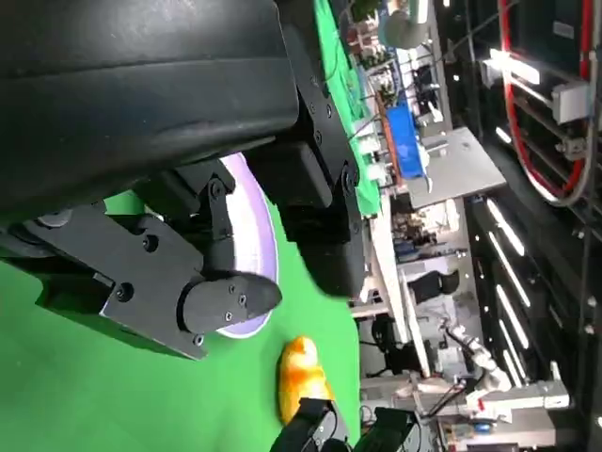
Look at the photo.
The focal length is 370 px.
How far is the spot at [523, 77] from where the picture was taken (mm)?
5121
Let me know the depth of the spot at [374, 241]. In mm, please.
1325
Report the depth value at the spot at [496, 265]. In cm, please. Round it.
541
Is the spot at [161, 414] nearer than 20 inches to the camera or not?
yep
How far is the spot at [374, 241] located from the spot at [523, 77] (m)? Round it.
5.18
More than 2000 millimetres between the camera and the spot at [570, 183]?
yep
